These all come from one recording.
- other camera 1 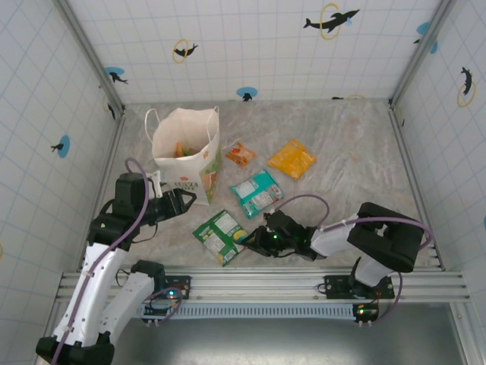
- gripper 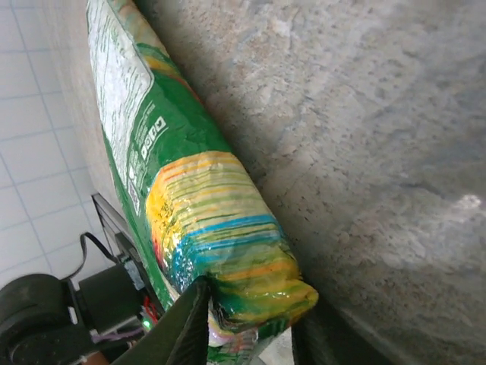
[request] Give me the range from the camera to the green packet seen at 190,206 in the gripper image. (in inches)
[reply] 3 inches
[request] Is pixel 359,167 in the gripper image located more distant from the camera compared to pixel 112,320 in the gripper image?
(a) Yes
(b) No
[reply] b
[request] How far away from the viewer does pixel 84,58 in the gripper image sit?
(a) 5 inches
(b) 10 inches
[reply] b
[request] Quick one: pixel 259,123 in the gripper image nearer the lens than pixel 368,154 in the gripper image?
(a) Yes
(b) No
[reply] b
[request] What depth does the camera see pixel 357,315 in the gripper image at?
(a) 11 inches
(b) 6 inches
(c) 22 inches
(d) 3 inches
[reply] d
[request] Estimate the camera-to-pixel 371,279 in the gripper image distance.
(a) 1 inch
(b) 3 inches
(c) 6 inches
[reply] b
